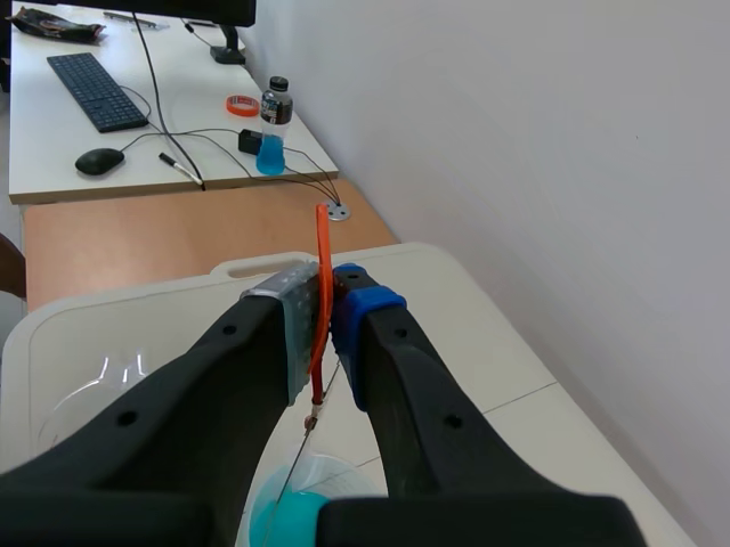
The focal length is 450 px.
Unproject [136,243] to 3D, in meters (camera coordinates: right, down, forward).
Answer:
(-0.435, -0.051, 0.818)

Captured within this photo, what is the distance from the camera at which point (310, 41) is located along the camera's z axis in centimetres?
118.6

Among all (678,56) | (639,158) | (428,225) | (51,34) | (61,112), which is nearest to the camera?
(678,56)

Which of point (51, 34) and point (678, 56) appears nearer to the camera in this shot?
point (678, 56)

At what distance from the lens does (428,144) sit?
87.4cm

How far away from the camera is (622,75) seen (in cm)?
54.9

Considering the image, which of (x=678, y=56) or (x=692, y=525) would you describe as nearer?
(x=678, y=56)

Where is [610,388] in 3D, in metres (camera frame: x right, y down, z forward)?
(0.345, 0.169, 0.639)

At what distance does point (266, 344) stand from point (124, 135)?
3.711 feet

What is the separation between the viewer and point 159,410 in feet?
0.21

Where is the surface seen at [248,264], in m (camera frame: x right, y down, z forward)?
(-0.155, -0.007, 0.560)

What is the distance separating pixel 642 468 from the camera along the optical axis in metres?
0.62

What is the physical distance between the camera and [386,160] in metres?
1.00

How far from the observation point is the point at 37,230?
0.78m

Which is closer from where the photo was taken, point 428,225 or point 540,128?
point 540,128

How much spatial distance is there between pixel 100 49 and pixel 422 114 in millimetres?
1044

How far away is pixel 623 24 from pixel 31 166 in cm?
104.6

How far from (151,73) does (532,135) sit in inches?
43.48

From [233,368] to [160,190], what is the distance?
38.54 inches

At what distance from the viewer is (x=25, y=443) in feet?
1.17

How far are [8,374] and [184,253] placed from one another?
46.1cm

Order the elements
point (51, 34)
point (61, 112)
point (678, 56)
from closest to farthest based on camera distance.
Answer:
point (678, 56) → point (61, 112) → point (51, 34)

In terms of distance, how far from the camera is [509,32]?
67.3 cm
